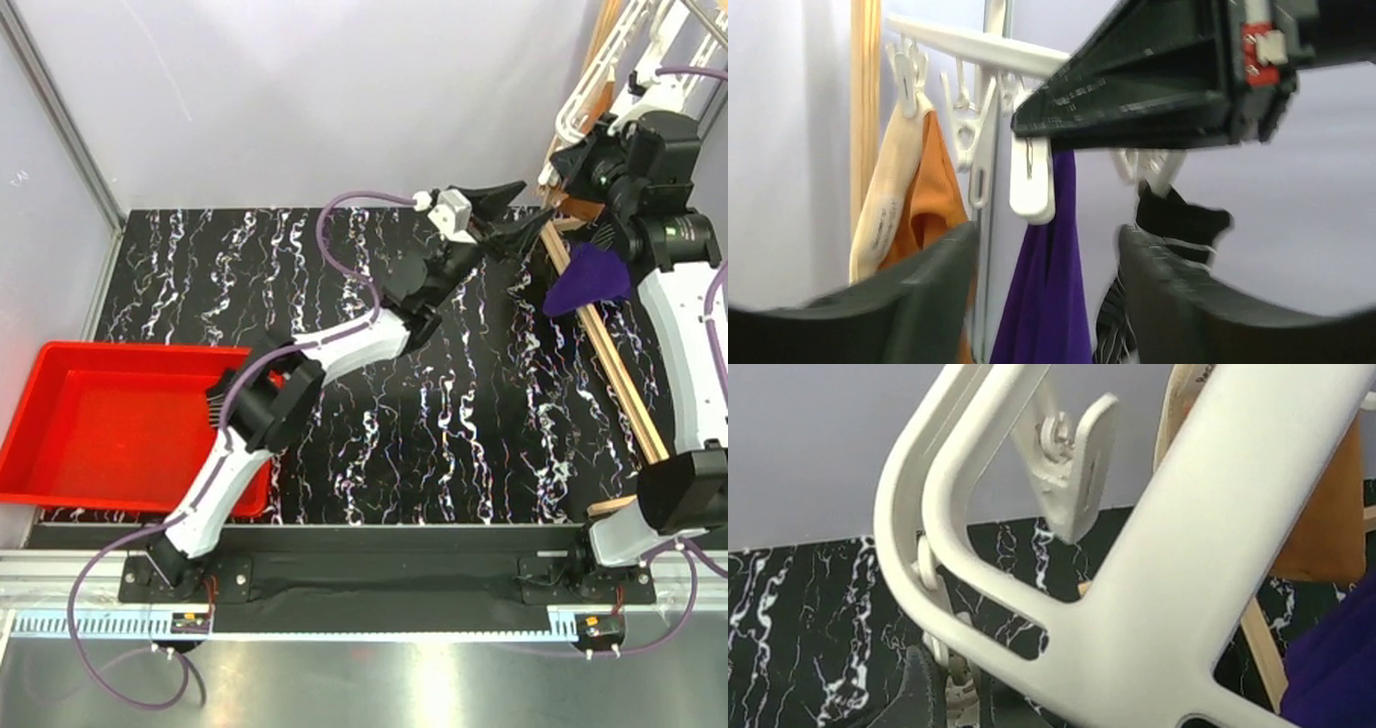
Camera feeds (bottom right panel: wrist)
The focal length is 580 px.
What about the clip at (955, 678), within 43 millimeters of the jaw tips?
Yes

